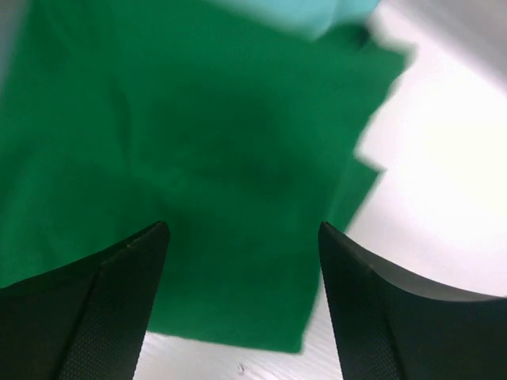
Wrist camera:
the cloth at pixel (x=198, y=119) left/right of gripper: Left
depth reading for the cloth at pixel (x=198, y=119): 196 millimetres
